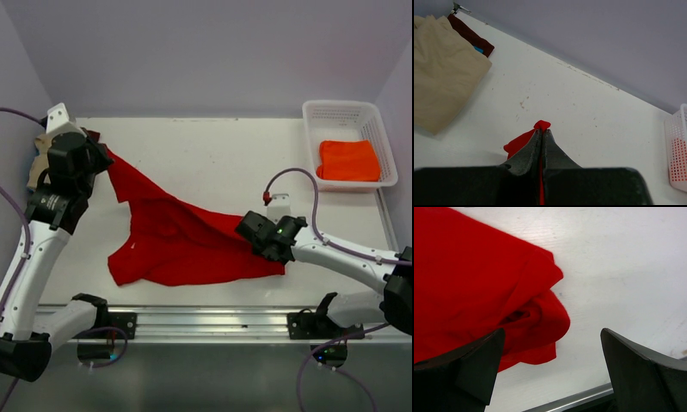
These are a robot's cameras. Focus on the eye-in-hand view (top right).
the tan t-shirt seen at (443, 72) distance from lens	377 mm
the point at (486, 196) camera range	30 mm
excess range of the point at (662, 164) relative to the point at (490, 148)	207 mm
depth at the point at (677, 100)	722 mm
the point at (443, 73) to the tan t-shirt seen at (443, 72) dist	1 mm
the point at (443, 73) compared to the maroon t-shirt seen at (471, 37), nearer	The point at (443, 73)
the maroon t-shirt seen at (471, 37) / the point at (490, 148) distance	331 mm
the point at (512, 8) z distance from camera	524 mm
